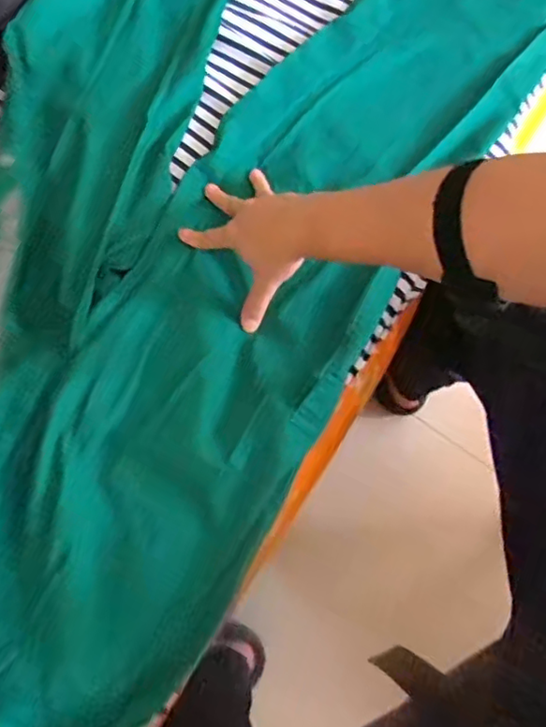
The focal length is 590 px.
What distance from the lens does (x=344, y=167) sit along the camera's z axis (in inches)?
25.27

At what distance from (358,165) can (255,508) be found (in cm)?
37.3

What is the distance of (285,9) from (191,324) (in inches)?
17.13

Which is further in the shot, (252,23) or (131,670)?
(252,23)

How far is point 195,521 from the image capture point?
1.794ft

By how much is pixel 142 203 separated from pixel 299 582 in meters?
0.680

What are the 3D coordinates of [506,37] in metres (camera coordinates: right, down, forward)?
(0.277, -0.387, 0.668)

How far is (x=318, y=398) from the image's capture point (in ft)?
1.791

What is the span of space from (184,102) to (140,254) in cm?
19.8

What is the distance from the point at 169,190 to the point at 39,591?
1.302 feet

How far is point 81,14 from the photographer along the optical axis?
2.018 feet

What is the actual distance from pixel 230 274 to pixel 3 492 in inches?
11.45

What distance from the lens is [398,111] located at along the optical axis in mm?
646

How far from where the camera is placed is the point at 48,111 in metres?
0.591

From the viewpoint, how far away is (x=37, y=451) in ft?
1.807

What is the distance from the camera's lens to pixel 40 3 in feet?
1.943

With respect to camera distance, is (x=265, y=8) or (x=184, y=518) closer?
(x=184, y=518)

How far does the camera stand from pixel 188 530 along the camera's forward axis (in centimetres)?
54.8

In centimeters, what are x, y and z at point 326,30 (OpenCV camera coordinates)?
(6.8, -41.5, 67.9)

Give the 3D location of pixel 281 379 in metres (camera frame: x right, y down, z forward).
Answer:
(0.005, 0.010, 0.569)
